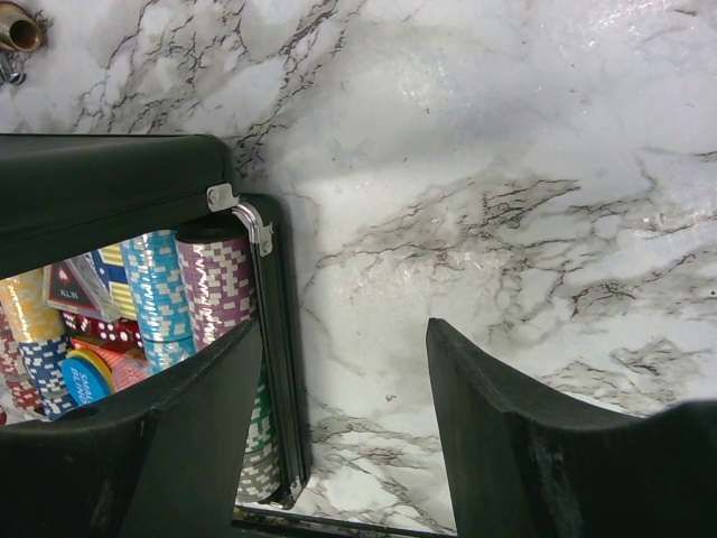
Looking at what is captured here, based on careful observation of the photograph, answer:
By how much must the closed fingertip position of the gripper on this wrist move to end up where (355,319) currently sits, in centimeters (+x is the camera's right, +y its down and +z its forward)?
(0.3, 0.8, 10.2)

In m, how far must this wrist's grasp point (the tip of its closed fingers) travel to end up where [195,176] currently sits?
0.085

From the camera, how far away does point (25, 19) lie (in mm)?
251

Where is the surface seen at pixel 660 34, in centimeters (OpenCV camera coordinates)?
(10.4, -8.2, 15.1)

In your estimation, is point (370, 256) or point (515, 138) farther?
point (370, 256)

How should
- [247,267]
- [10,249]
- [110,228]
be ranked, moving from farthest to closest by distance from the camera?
[247,267], [110,228], [10,249]

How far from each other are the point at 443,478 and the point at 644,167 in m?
0.204

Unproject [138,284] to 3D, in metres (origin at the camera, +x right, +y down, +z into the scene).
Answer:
(-0.123, 0.007, 0.242)

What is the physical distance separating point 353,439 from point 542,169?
0.665ft

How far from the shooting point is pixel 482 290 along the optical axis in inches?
8.38

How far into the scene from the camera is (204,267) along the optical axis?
0.217 m

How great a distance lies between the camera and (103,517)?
61 mm

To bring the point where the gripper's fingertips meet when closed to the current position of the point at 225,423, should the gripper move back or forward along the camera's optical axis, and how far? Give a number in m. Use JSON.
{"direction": "back", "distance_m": 0.044}

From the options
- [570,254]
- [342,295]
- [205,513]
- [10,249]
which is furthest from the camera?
[342,295]

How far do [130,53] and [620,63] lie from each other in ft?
0.808

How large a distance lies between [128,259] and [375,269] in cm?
13.5

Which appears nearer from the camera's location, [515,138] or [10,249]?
[10,249]

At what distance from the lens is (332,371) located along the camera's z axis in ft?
0.895

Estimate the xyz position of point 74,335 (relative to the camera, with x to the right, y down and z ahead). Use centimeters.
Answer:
(-22.2, 5.0, 33.7)

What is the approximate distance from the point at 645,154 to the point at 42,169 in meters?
0.204

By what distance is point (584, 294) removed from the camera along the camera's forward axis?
7.63 inches

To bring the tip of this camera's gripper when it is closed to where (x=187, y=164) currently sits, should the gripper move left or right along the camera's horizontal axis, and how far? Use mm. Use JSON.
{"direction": "left", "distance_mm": 61}

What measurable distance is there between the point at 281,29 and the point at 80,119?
6.46 inches

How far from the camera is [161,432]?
2.85 inches

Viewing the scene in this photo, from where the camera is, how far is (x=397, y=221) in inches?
8.57

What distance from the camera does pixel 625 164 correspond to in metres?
0.169

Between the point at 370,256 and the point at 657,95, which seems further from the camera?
the point at 370,256
